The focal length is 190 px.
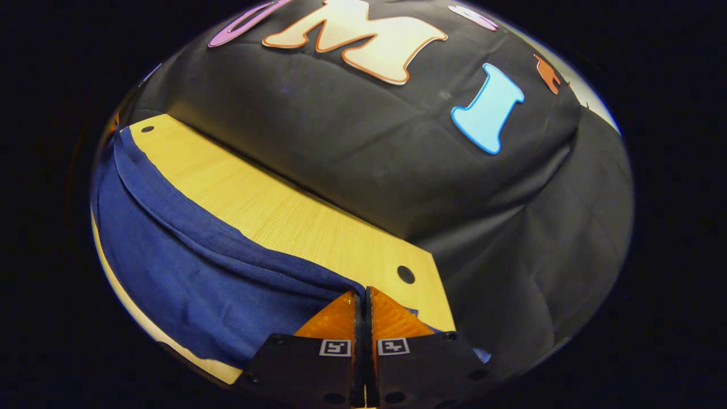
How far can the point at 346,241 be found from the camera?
394 millimetres

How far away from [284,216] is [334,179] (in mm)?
150

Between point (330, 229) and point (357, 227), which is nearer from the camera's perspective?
point (330, 229)

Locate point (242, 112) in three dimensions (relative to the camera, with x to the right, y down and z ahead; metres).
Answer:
(-0.283, -0.255, 0.289)

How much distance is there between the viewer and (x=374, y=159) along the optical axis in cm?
38.0

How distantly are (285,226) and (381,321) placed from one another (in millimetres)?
286

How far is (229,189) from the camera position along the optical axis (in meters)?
0.297

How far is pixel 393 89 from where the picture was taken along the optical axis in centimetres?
28.4

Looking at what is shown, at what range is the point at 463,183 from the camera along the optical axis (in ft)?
1.374

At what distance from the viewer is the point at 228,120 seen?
11.80 inches

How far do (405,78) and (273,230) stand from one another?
42.3 centimetres

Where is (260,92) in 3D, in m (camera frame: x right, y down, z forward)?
(-0.224, -0.285, 0.263)

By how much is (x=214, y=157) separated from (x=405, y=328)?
1.755 feet

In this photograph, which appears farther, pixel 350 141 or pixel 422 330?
pixel 350 141

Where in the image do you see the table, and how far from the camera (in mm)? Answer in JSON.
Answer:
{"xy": [272, 216], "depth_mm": 322}

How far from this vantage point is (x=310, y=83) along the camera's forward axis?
0.267 m

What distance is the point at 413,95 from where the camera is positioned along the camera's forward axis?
291 millimetres

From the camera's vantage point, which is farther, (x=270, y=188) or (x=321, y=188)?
(x=321, y=188)
